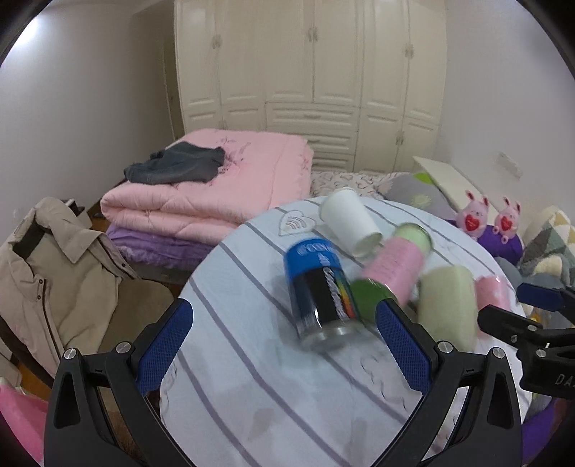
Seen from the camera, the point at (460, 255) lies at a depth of 296mm.
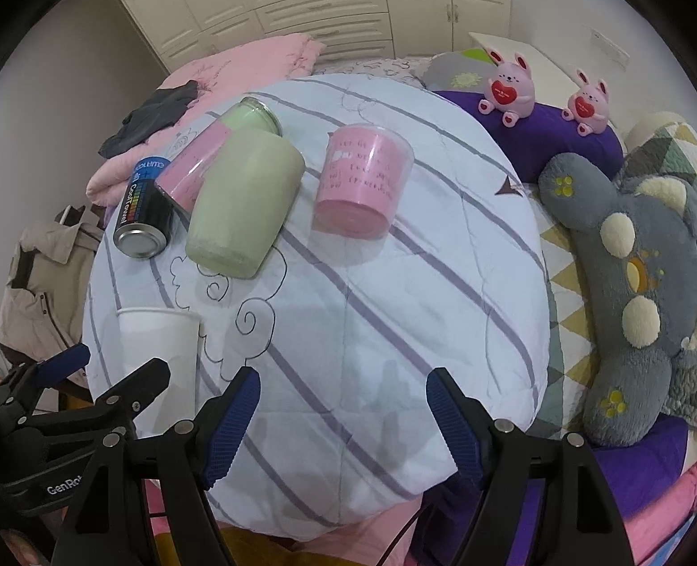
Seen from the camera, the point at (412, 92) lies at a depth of 278mm.
